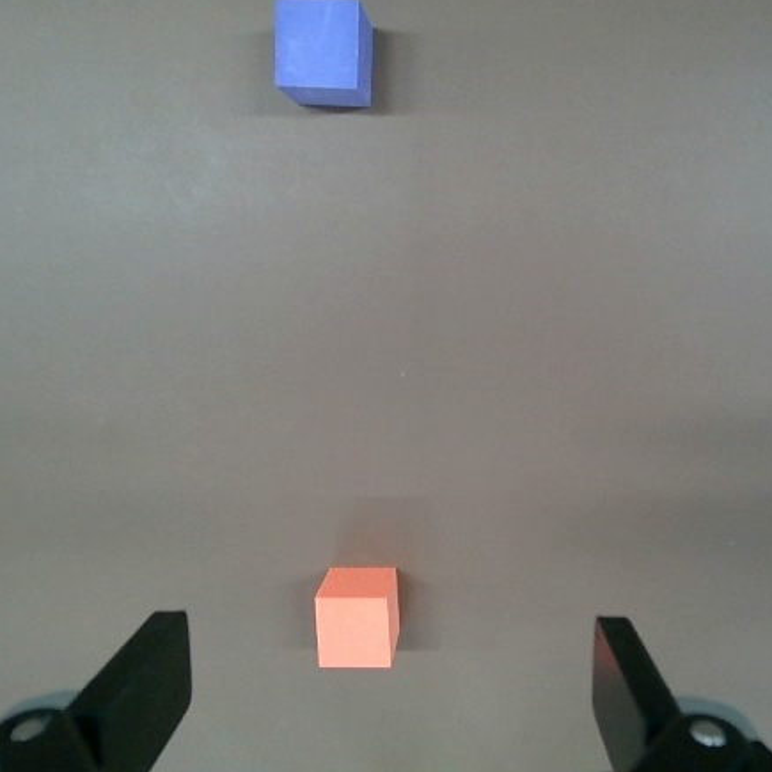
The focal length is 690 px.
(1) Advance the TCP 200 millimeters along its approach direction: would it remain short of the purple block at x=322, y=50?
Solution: Yes
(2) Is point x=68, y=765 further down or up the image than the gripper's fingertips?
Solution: Point x=68, y=765 is further down in the image.
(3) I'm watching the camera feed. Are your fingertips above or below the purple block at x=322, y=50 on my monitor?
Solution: In the image, the fingertips are below the purple block at x=322, y=50.
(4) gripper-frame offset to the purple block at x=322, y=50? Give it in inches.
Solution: It's 3 inches to the left, 10 inches up and 14 inches forward.
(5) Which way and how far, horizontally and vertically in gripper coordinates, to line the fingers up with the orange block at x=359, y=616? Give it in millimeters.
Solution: To line the gripper up with the orange block at x=359, y=616 in its own frame, it should move 54 millimeters to the left and 179 millimeters down.
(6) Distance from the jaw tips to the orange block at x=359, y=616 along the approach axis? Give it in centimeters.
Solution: Something like 38 centimeters.
